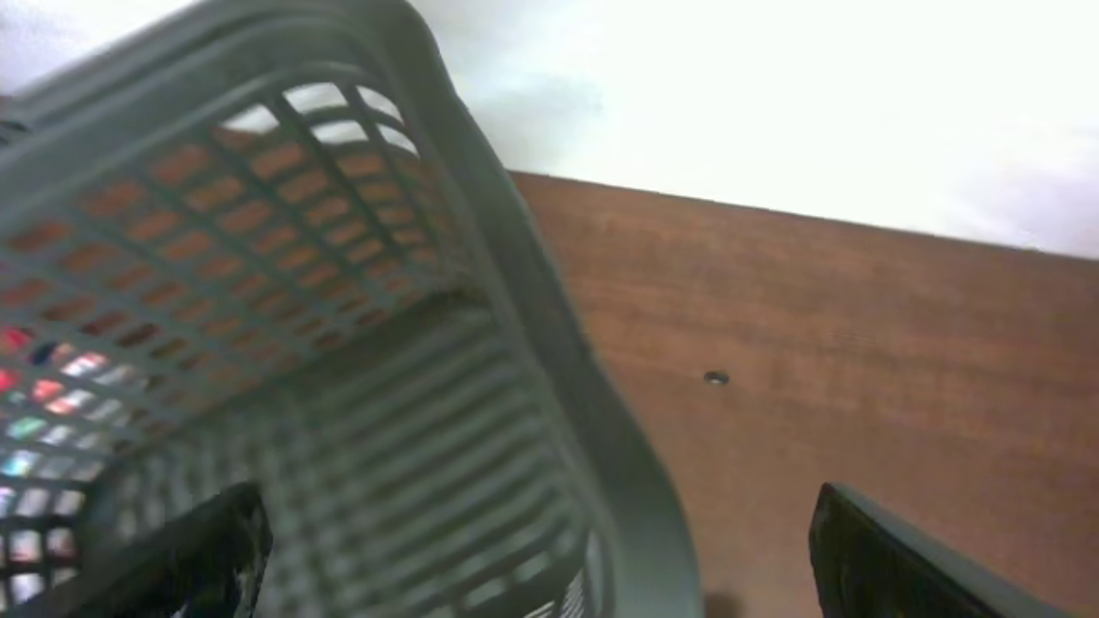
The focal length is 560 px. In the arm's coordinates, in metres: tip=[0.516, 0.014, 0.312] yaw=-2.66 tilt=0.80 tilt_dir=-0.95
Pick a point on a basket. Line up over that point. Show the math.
Basket: at (292, 327)
Where the gripper would land: (613, 516)
Offset right in the image ≈ -0.227 m
Offset up in the image ≈ 0.129 m
Image right, in the arm's axes = (cos(yaw), sin(yaw)) = (cos(-2.66), sin(-2.66)) = (-0.886, -0.463)
Image up, in the arm's axes = (-sin(yaw), cos(yaw)) = (0.463, -0.886)
Move = offset right × image right + offset up × image up = -0.227 × (-0.886, -0.463) + 0.129 × (0.463, -0.886) = (0.261, -0.009) m
New position = tip + move = (0.516, 0.014) + (0.261, -0.009) = (0.777, 0.005) m
Length of the move = √(0.261² + (-0.009)²) = 0.261 m
Lined up already (within 0.02 m)? 0.261 ≥ 0.02, so no
